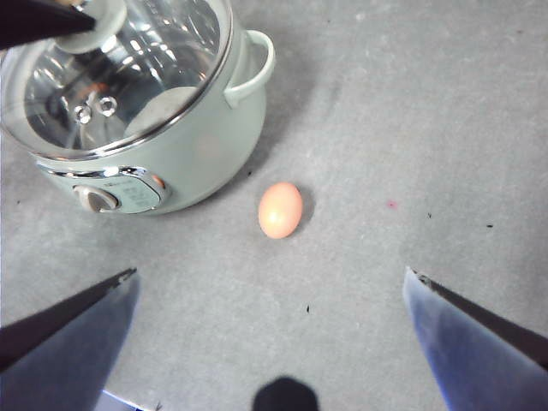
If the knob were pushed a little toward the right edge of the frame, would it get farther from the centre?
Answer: no
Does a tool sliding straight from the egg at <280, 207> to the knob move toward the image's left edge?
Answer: yes
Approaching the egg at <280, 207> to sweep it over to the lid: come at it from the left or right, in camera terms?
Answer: right
